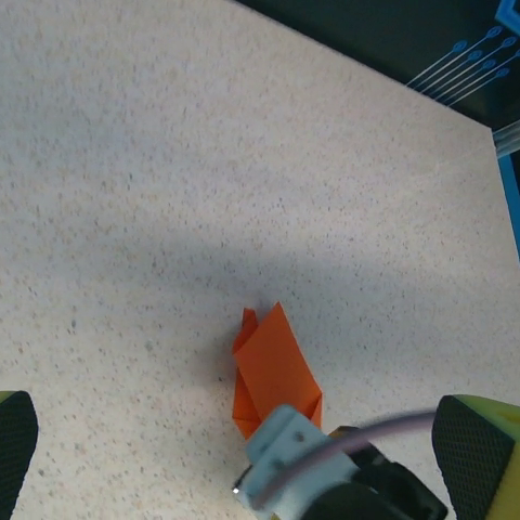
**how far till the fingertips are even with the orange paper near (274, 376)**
Approx. 8.8 inches.

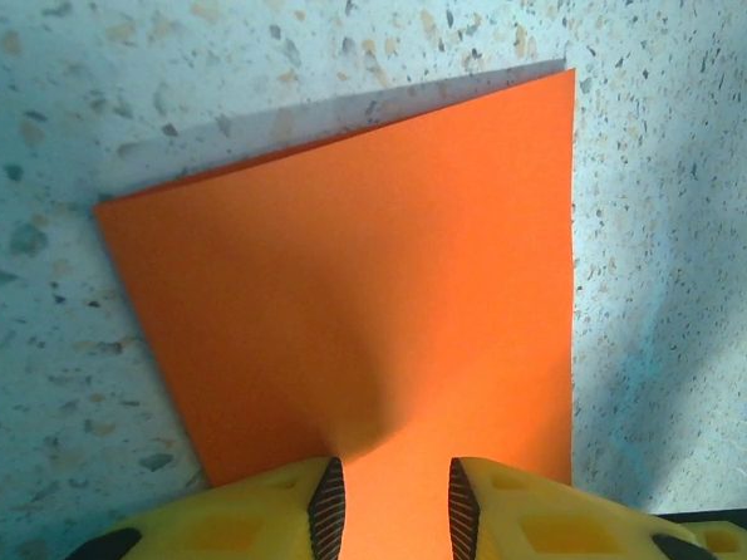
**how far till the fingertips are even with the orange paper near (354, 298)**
Approx. 0.4 inches.

